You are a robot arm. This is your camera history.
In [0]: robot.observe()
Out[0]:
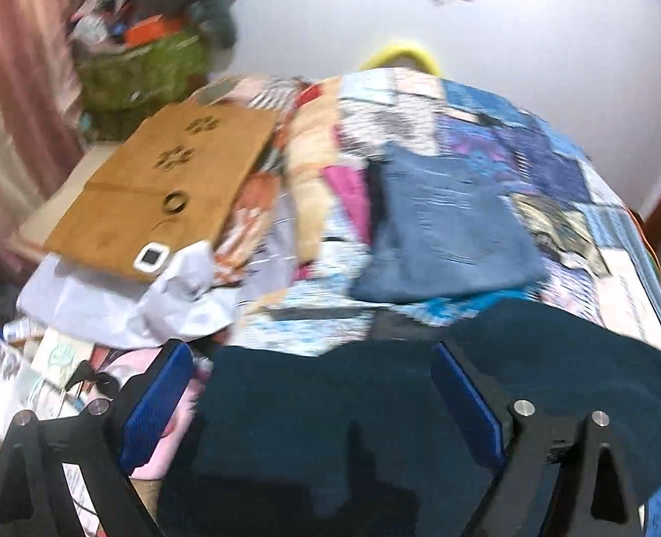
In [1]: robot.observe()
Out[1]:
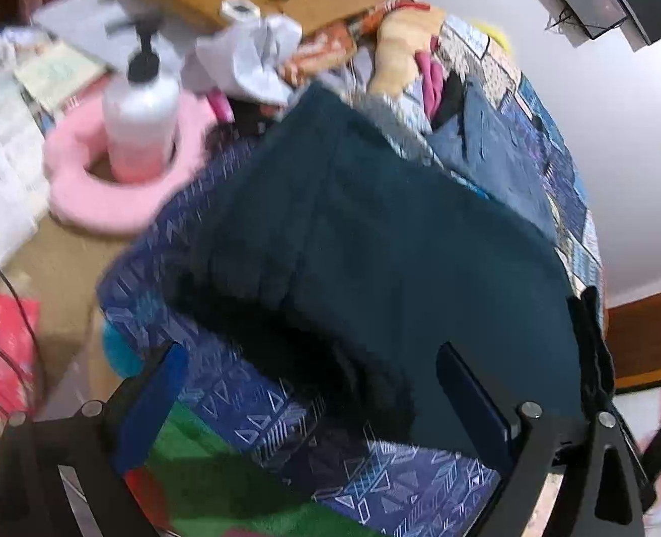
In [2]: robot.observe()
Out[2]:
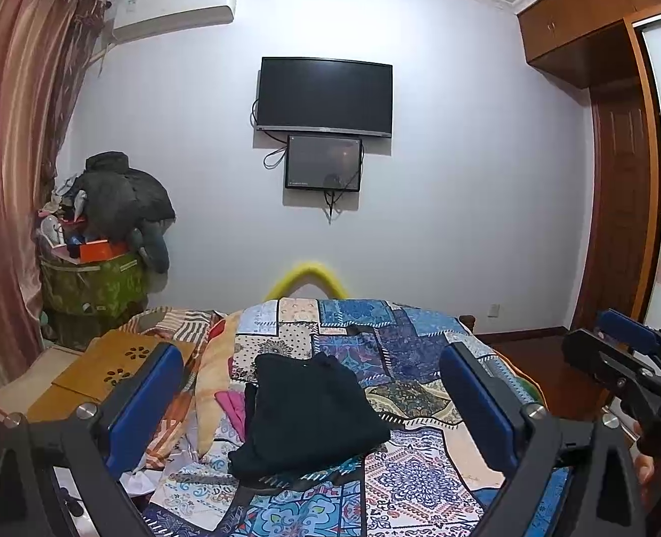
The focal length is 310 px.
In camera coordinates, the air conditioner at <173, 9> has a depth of 117.0 cm.
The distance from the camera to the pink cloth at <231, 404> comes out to 61.5 cm.
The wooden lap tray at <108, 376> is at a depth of 63.7 cm.
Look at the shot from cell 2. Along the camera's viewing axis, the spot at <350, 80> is 147.8 cm out.
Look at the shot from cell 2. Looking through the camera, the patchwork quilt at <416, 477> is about 39.5 cm away.
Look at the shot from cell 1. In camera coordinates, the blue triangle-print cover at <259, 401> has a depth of 12.2 cm.
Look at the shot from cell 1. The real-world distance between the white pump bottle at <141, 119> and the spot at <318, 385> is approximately 23.3 cm.
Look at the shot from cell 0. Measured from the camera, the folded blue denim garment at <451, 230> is 39.9 cm away.
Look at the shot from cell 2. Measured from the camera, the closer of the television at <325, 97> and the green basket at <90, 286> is the green basket.
